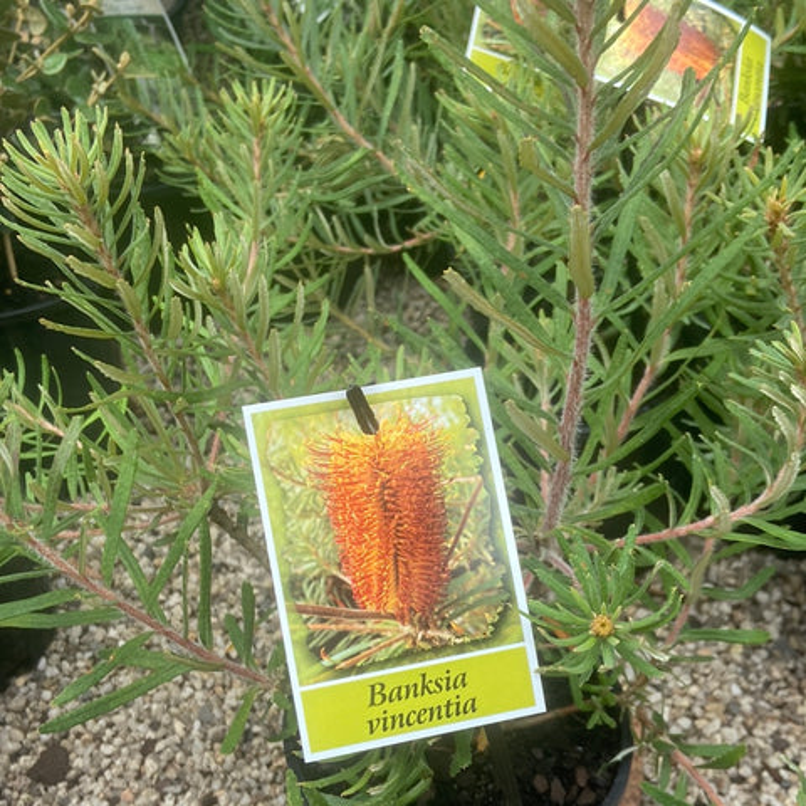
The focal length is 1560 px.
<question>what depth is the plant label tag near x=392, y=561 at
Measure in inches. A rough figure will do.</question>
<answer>22</answer>
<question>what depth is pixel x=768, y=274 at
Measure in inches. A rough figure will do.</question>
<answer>25</answer>
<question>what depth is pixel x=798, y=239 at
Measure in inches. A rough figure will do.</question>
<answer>24</answer>
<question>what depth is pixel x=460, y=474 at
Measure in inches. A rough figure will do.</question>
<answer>22</answer>
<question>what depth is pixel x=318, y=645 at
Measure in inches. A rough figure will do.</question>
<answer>22</answer>
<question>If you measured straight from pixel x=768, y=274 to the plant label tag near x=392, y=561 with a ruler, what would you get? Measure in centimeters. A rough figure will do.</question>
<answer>20</answer>
